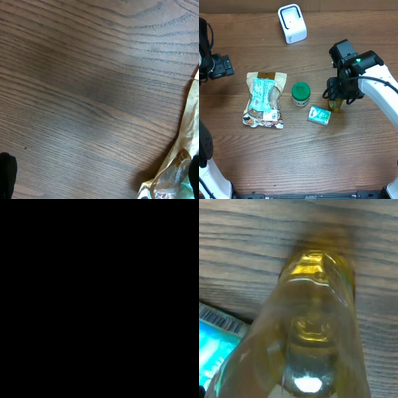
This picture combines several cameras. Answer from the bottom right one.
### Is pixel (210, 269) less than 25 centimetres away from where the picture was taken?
Yes

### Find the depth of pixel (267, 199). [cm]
17.9 centimetres

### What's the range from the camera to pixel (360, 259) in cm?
18.5 centimetres

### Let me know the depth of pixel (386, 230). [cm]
17.7 centimetres

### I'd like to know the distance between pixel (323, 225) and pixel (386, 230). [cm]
3.6 centimetres

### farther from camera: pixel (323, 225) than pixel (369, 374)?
No

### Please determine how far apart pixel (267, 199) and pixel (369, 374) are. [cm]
12.9 centimetres

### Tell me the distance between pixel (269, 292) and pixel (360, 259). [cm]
6.0 centimetres

